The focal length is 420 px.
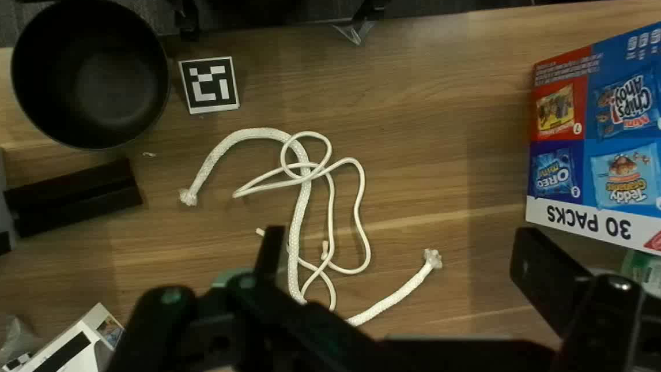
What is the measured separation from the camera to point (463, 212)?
24.89 inches

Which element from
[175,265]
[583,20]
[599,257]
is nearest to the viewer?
[175,265]

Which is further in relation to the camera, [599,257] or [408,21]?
[599,257]

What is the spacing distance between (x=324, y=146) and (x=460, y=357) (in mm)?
508

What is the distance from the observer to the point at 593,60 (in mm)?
521

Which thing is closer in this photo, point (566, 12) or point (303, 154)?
point (303, 154)

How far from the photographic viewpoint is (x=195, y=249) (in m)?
0.584

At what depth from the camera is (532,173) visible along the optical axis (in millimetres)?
639

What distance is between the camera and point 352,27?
1.863 feet

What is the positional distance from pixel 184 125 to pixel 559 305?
1.694 ft

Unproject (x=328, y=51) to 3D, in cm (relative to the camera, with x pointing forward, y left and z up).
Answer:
(57.4, 0.3, 18.3)

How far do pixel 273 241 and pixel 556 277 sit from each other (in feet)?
0.296

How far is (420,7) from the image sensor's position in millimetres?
1310

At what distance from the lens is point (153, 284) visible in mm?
582

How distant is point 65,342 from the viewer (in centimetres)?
52.2

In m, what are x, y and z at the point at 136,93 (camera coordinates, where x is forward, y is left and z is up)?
(0.541, 0.250, 0.119)

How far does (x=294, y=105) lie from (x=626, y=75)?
39.0 centimetres

